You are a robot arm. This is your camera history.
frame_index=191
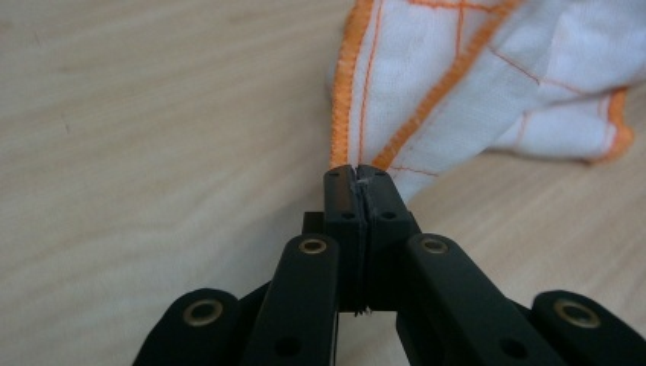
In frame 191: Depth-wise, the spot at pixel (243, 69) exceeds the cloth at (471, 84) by 4 centimetres.
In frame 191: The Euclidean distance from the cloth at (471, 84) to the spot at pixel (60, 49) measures 21 centimetres.
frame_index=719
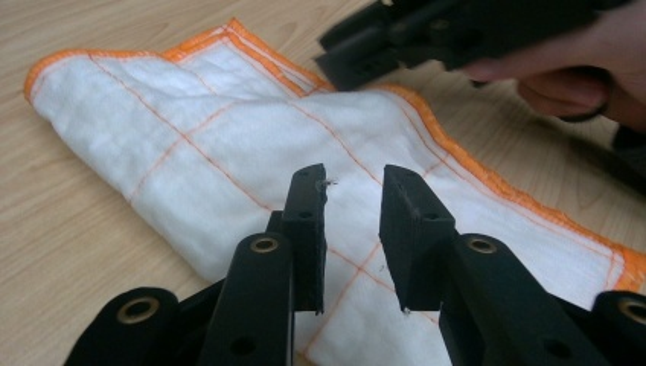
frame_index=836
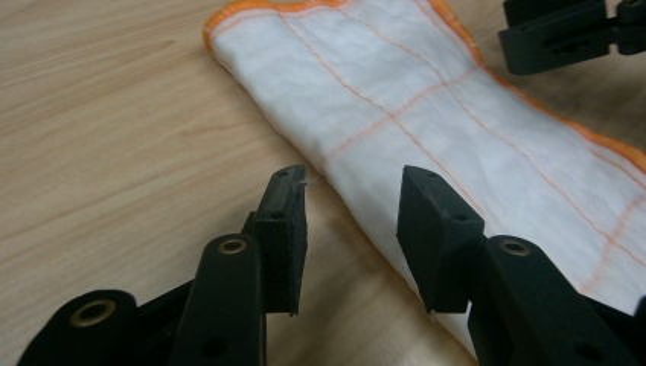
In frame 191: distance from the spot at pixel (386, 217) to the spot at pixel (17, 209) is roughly 15 centimetres
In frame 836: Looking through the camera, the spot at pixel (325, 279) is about 12 centimetres away.
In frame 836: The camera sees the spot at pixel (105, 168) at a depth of 13 centimetres.
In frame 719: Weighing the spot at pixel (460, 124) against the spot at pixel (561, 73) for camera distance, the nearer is the spot at pixel (561, 73).
